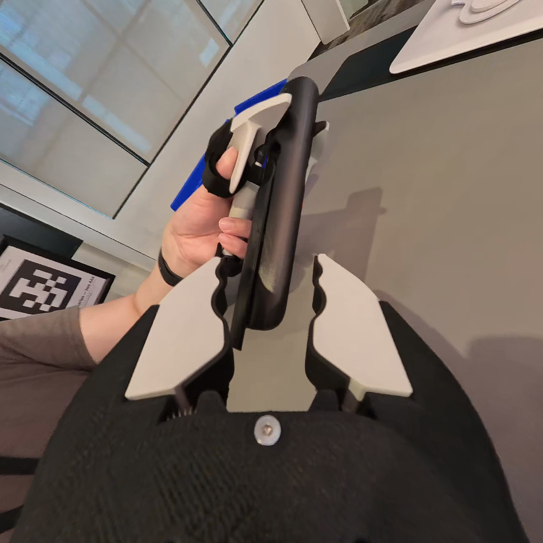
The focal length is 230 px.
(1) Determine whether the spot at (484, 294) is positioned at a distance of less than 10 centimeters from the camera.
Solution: no
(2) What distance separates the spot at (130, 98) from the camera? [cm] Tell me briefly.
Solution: 221.5 centimeters.
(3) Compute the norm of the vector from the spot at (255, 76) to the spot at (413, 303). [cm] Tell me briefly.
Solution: Best guess: 328.9 centimeters.
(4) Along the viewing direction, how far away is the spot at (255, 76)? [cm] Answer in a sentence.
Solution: The camera is 258.7 centimeters from the spot at (255, 76).
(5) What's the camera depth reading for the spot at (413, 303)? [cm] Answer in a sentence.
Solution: The depth is 19.6 centimeters.
